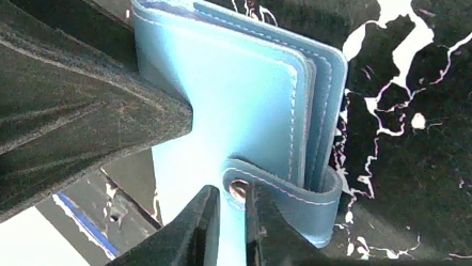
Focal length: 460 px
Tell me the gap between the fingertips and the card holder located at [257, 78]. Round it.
0.04 m.
